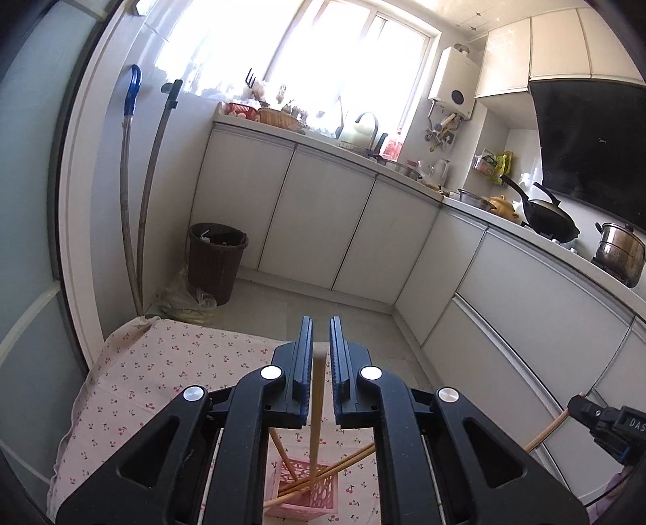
A straight line from the chopstick at (316, 407) to the cherry cloth at (153, 364) would be 16.4 inches long.
Of the two, the cherry cloth at (153, 364) and the chopstick at (316, 407), the farther is the cherry cloth.
When the spot at (264, 247) and the spot at (166, 237) are compared by distance to the camera, the closer is the spot at (166, 237).
The depth at the spot at (332, 267) is 49.9 inches.
Looking through the camera, the spot at (268, 241) is about 45.9 inches away.
From the viewpoint of this photo, the spot at (210, 169) is 39.0 inches away.
In camera coordinates, the spot at (290, 444) has a depth of 13.1 inches.
The distance from the camera to the spot at (335, 177) comes out to 42.6 inches.
